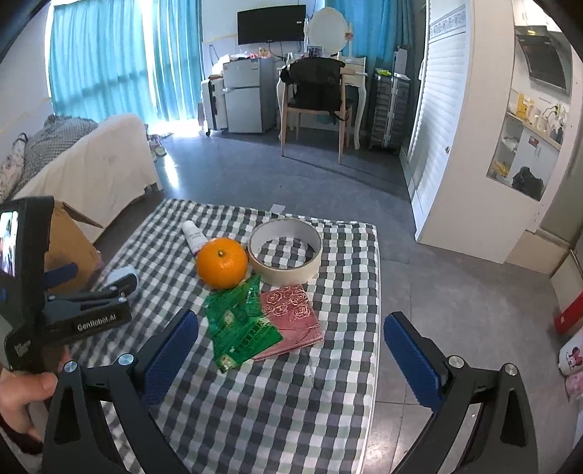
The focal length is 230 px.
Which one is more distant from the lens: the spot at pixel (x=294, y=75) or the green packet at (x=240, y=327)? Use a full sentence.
Of the spot at pixel (x=294, y=75) and the green packet at (x=240, y=327), the more remote from the camera is the spot at pixel (x=294, y=75).
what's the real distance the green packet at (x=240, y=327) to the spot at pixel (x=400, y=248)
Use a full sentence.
A string stretched from the green packet at (x=240, y=327) to the spot at pixel (x=400, y=248) would measure 99.4 centimeters.
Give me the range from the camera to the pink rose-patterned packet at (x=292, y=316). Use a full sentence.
The z-distance from the camera to the pink rose-patterned packet at (x=292, y=316) is 21.0 centimeters.
